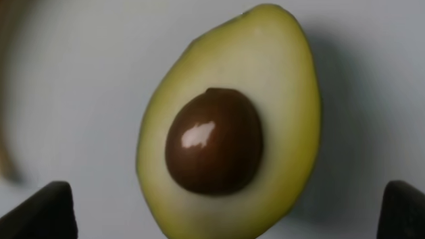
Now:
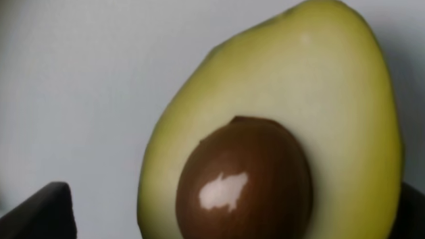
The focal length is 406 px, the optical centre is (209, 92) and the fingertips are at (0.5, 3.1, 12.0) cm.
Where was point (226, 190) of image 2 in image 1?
[200, 133]
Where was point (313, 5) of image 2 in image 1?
[261, 8]
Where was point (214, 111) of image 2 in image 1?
[193, 85]
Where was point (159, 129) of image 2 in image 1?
[153, 102]
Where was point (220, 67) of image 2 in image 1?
[197, 54]
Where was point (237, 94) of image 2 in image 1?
[209, 72]
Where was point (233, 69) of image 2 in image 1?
[206, 55]
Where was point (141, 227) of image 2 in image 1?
[138, 175]
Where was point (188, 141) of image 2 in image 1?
[174, 108]
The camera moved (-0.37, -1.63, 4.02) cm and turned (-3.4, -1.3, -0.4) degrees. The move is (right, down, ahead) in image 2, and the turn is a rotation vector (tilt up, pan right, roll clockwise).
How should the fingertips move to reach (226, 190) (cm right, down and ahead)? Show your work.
Match in image 1: (200, 133)
Lens distortion: small
Without the rotation = (200, 133) rotated by (3.4, 1.3, 0.4) degrees = (209, 109)
Disparity in y = 109 − 190 = -81 px
Pixels from centre = 109 − 92 = 17 px
Depth = (focal length × move down − pixels from centre × move ahead) ÷ disparity = (406 × (-1.63) − 17 × 4.02) ÷ (-81) = (-661.78 − 68.34) ÷ (-81) = -730.12 ÷ (-81) = 9.0 cm
Right of the camera = (x − centre x) × depth ÷ focal length = (226 − 209) × 9.0 ÷ 406 = 0.4 cm
Down from the camera = (y − centre y) × depth ÷ focal length = (190 − 92) × 9.0 ÷ 406 = 2.2 cm
Offset = (right, down, depth) − fingertips = (0.4, 2.2, 9.0) − (0.5, 3.1, 12.0) = (-0.1, -0.9, -3.0) cm
Between the fingers? no
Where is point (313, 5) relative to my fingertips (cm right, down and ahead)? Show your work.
Match in image 1: (261, 8)
Lens distortion: small
Without the rotation = (261, 8) rotated by (3.4, 1.3, 0.4) degrees = (272, -17)
Disparity in x = 272 − 313 = -41 px
Pixels from centre = 272 − 209 = 63 px
Depth = (focal length × move right − pixels from centre × move ahead) ÷ disparity = (406 × (-0.37) − 63 × 4.02) ÷ (-41) = (-150.22 − 253.26) ÷ (-41) = -403.48 ÷ (-41) = 9.8 cm
Right of the camera = (x − centre x) × depth ÷ focal length = (313 − 209) × 9.8 ÷ 406 = 2.5 cm
Down from the camera = (y − centre y) × depth ÷ focal length = (5 − 92) × 9.8 ÷ 406 = -2.1 cm
Offset = (right, down, depth) − fingertips = (2.5, -2.1, 9.8) − (0.5, 3.1, 12.0) = (2.0, -5.2, -2.2) cm
Between the fingers? no
